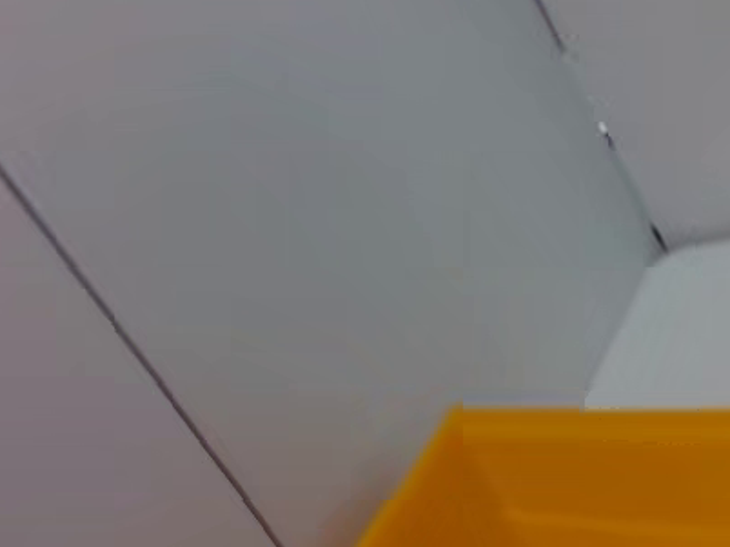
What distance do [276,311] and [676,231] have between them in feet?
1.23

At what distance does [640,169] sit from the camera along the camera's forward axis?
77.4 cm

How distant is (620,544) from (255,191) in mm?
234

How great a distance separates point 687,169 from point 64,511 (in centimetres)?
49.4

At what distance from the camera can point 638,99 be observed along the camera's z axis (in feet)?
2.43

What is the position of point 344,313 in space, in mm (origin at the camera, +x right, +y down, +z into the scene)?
(-11, 20, 564)

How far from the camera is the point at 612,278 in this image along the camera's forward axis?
0.76 meters

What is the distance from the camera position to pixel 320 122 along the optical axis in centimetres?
56.9

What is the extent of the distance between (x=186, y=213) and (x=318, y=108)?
110mm

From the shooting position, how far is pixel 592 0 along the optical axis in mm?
712

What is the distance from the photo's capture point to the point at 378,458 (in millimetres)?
567

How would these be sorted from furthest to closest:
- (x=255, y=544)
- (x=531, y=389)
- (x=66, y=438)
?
1. (x=531, y=389)
2. (x=255, y=544)
3. (x=66, y=438)

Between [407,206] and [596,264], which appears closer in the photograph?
[407,206]

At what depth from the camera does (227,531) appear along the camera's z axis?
0.49 m

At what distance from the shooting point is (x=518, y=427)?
510 mm

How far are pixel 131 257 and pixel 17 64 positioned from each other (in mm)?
92

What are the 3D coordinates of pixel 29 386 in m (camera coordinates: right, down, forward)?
(-0.130, 0.044, 0.429)

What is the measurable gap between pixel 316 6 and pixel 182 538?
27.9 cm

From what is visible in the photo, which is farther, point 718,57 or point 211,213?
point 718,57

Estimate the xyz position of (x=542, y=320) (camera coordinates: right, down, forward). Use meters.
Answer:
(0.110, 0.029, 0.691)

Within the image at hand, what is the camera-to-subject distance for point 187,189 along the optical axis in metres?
0.50

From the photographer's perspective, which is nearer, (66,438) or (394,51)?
(66,438)

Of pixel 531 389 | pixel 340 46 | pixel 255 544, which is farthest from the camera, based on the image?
pixel 531 389
